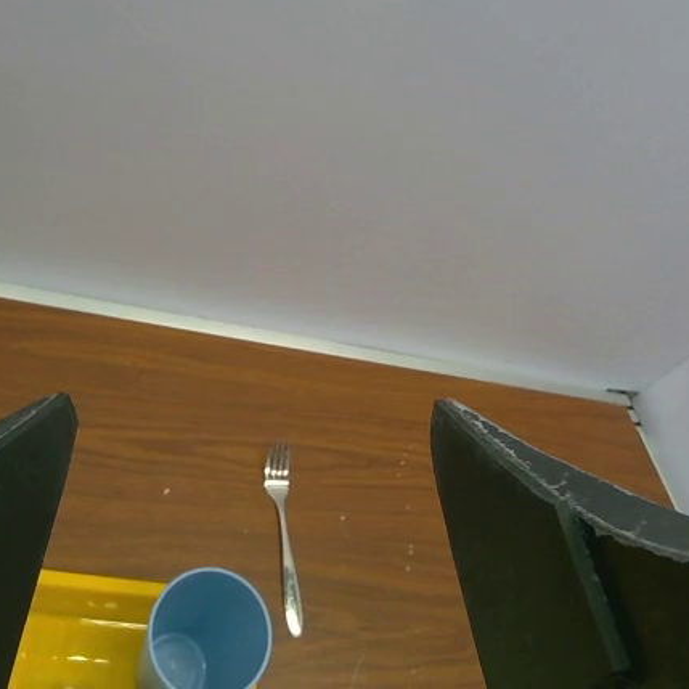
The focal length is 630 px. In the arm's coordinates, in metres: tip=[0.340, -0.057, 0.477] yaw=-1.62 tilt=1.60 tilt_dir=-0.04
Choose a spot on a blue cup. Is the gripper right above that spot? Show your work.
Blue cup: at (207, 636)
Where the gripper would land: below the image
Gap right in the image ≈ 0.096 m
Gap up in the image ≈ 0.072 m
Image right, in the arm's axes = (cos(yaw), sin(yaw)) = (cos(-1.62), sin(-1.62)) = (-0.049, -0.999)
Image up, in the arm's axes = (-sin(yaw), cos(yaw)) = (0.999, -0.049)
Move = gap right * image right + gap up * image up = 0.096 * (-0.049, -0.999) + 0.072 * (0.999, -0.049) = (0.067, -0.099) m
Target = tip + move = (0.340, -0.057) + (0.067, -0.099) = (0.407, -0.156) m
Distance to move = sqrt(0.067^2 + (-0.099)^2) = 0.120 m
Lined up (within 0.02 m)? 0.120 >= 0.02, so no
